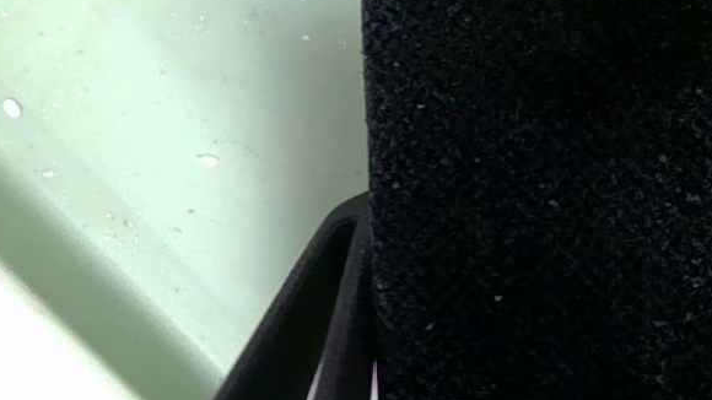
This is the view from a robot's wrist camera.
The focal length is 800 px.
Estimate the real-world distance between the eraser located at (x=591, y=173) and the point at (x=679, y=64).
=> 1.5 cm.
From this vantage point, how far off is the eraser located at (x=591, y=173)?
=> 8.8 cm.
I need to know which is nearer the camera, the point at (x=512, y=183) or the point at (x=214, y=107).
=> The point at (x=512, y=183).
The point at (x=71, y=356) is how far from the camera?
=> 15.4 cm.
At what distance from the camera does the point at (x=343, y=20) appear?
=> 12.6 cm.
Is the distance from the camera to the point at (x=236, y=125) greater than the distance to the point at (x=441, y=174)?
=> Yes.
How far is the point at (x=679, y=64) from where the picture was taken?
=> 8.4 cm.
